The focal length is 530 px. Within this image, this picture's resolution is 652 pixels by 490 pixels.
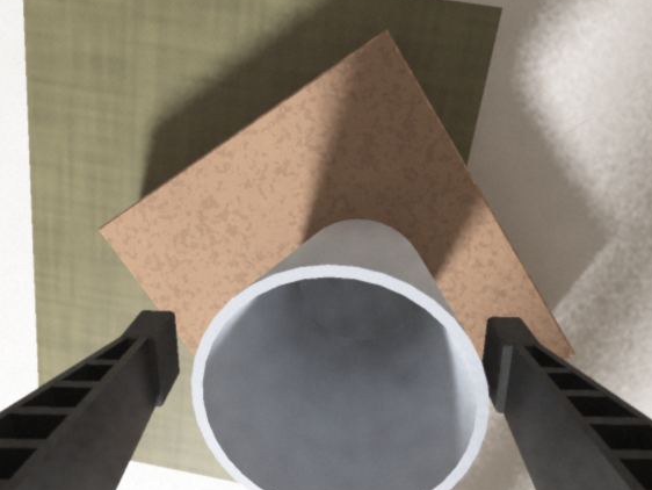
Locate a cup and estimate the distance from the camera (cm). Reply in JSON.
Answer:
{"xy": [342, 381], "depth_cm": 19.8}

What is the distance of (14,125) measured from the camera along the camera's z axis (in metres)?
0.258

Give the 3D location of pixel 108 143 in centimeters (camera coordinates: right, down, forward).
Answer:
(-10.3, -4.8, 25.3)

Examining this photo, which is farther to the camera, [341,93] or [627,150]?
[627,150]

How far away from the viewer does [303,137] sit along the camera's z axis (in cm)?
20.3

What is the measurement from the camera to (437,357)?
173 mm

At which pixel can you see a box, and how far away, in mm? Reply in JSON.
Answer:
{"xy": [323, 180], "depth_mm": 207}

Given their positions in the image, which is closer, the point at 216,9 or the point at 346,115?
the point at 346,115

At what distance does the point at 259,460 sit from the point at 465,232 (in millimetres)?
112

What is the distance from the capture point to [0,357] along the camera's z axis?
0.301 m

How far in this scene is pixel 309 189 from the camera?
0.685 feet

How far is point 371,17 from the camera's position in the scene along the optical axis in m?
0.221

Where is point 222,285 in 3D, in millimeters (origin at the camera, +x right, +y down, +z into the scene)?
(-44, 17, 226)

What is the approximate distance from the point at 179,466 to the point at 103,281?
116mm

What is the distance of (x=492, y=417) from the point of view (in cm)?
27.3

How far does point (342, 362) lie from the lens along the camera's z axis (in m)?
0.207

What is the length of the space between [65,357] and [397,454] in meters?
0.212

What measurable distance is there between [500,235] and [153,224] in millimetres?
141
